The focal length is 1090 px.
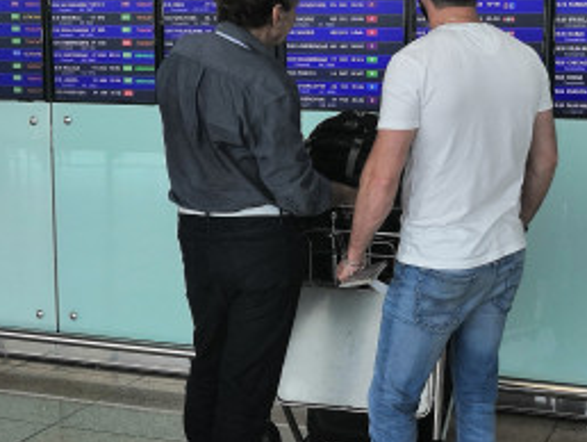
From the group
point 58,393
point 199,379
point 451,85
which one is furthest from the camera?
point 58,393

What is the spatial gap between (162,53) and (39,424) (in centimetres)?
152

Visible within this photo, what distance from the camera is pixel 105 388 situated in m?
4.58

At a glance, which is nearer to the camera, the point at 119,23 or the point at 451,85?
the point at 451,85

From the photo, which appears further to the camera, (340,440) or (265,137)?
(340,440)

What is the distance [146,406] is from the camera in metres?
4.35

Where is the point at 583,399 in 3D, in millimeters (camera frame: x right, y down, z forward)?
(1069, 659, 3957)

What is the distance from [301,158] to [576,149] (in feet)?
4.69

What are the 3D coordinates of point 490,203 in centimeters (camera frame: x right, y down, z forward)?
(47, -4, 259)

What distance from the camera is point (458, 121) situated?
251 centimetres

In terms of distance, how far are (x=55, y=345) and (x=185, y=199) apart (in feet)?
7.03

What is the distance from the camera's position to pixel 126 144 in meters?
4.59

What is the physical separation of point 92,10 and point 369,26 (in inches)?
47.8

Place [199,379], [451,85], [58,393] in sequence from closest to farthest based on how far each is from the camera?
[451,85]
[199,379]
[58,393]

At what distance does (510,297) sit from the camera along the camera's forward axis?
108 inches

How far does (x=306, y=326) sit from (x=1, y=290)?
215 cm

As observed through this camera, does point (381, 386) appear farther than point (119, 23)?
No

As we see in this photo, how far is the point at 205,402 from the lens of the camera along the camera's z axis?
314 cm

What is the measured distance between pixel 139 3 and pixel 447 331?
7.91ft

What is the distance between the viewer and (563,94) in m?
3.86

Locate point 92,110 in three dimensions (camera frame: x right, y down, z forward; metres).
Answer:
(-0.83, -0.46, 4.63)

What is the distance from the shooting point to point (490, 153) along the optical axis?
2.55 m

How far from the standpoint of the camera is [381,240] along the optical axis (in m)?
3.11
